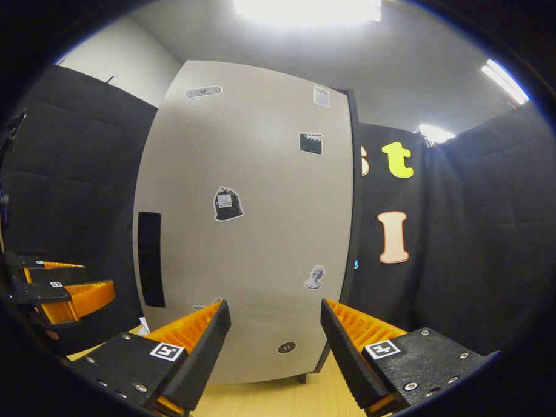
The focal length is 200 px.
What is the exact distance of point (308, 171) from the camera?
264mm

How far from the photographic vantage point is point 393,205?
855mm

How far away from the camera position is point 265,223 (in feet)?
0.78

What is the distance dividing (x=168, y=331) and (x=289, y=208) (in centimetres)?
20.5

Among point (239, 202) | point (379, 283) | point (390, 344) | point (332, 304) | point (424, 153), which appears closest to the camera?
point (390, 344)

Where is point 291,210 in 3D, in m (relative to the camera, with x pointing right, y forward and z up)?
(0.017, 0.251, -0.002)

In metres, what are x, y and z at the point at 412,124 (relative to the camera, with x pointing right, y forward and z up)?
(1.133, 1.207, 0.816)

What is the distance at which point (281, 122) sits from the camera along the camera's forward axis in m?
0.26

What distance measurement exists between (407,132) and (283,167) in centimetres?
122.3

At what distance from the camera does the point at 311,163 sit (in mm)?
267

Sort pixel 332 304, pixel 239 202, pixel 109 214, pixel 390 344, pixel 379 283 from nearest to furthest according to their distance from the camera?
pixel 390 344 → pixel 332 304 → pixel 239 202 → pixel 109 214 → pixel 379 283

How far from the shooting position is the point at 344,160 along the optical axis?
11.36 inches

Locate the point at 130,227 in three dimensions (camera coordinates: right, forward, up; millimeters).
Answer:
(-682, 710, -92)

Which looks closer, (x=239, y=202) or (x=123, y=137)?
(x=239, y=202)

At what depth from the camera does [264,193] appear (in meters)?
0.24

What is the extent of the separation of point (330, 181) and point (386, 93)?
1.83 metres

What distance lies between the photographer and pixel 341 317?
0.11 metres

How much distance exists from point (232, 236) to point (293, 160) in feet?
0.46

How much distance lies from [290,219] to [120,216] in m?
0.84

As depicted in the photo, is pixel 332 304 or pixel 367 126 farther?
pixel 367 126

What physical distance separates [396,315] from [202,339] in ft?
3.38

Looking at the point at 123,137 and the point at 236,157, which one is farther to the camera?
the point at 123,137

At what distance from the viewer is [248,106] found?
24.0 cm
